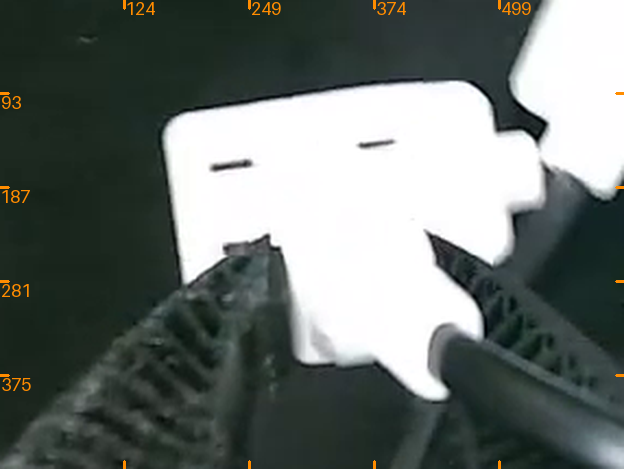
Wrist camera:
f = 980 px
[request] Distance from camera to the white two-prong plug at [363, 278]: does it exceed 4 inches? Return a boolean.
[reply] true
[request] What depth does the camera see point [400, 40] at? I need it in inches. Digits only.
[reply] 6.1
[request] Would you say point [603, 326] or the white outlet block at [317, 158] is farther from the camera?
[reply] point [603, 326]
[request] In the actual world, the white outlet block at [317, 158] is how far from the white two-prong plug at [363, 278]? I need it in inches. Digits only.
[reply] 0.8
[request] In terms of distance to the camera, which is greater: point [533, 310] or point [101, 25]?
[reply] point [101, 25]
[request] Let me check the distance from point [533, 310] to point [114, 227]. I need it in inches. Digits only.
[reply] 3.0
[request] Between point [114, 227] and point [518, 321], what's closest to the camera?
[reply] point [518, 321]
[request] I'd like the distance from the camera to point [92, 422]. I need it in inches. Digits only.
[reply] 4.0
